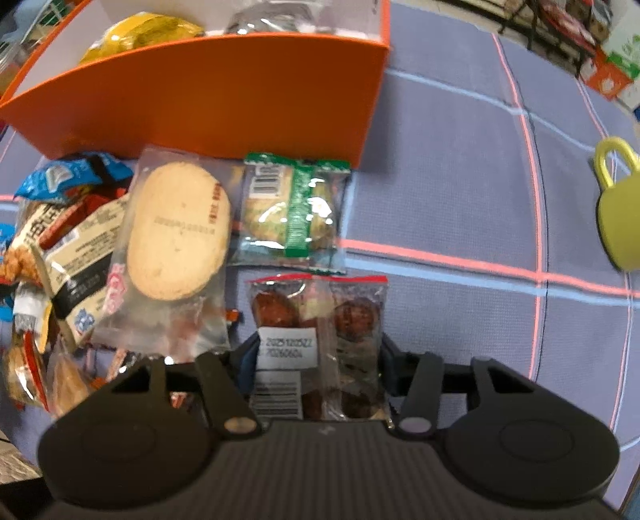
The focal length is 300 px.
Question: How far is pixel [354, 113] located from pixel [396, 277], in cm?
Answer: 9.8 centimeters

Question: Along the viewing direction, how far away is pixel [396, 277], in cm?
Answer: 17.8 centimeters

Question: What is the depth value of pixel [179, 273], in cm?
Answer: 13.4 centimeters

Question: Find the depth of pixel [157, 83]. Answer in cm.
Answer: 10.6 centimeters

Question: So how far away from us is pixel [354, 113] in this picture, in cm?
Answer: 12.8 centimeters

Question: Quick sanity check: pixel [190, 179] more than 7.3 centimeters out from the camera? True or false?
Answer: true

